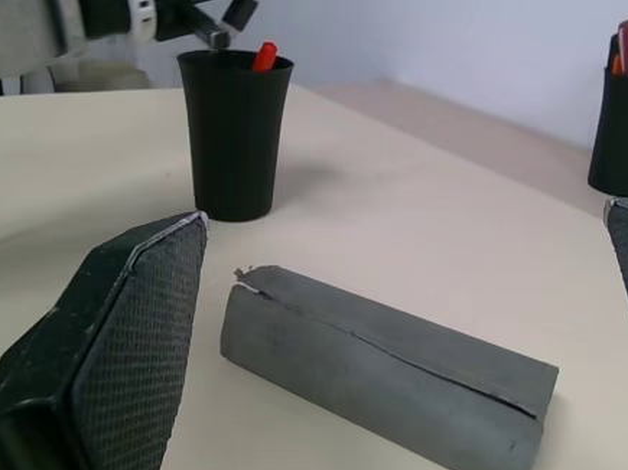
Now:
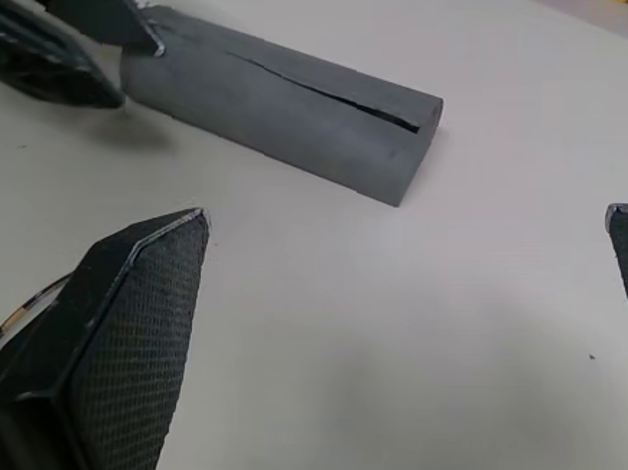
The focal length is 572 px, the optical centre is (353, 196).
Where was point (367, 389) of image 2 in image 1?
out of view
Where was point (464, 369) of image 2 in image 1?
out of view
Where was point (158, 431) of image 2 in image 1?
on the gripper
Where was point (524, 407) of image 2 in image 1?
out of view
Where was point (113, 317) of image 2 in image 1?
on the gripper
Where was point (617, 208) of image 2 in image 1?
on the gripper
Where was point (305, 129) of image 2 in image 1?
[417, 403]
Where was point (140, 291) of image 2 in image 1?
on the gripper
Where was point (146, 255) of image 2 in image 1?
on the gripper
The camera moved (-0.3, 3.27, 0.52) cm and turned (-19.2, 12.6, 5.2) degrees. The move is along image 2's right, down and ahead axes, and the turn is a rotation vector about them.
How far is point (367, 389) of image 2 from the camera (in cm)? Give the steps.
Same point in image 1: out of view, so can't triangulate
Depth ≈ 18.3 cm
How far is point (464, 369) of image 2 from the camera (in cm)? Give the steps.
Same point in image 1: out of view, so can't triangulate
Depth ≈ 18.7 cm
